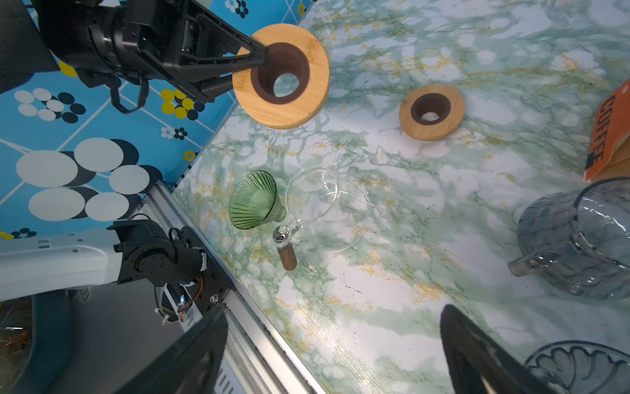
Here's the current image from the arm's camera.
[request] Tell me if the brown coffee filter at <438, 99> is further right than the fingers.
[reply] Yes.
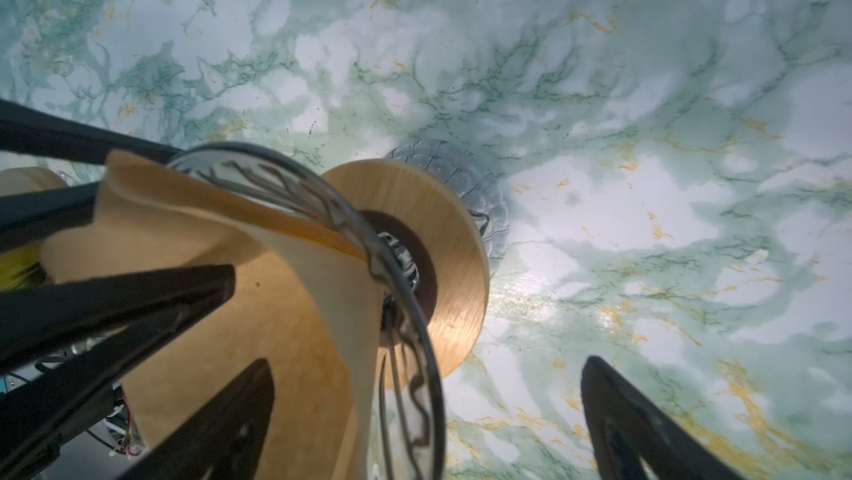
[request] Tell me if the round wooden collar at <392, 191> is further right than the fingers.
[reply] No.
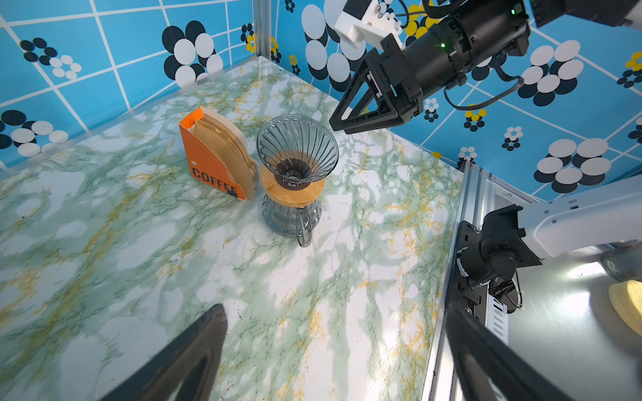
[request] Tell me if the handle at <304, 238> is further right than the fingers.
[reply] No.
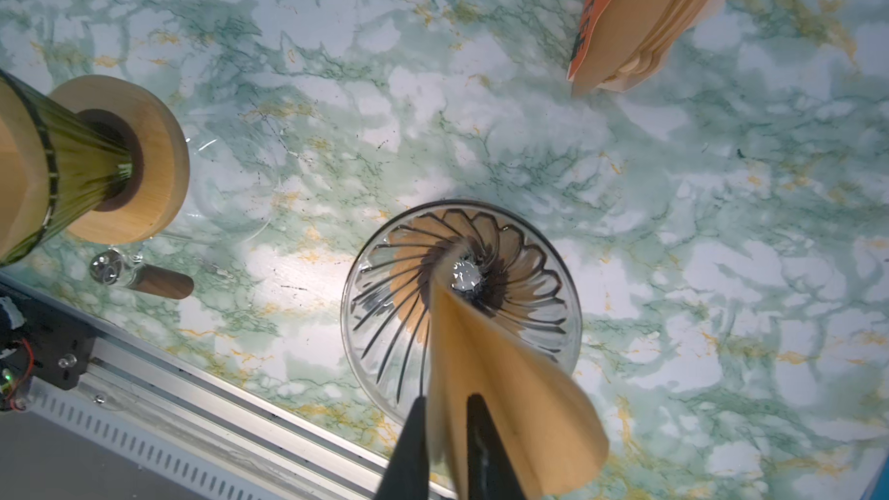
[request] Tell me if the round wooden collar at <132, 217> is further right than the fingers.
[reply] No.
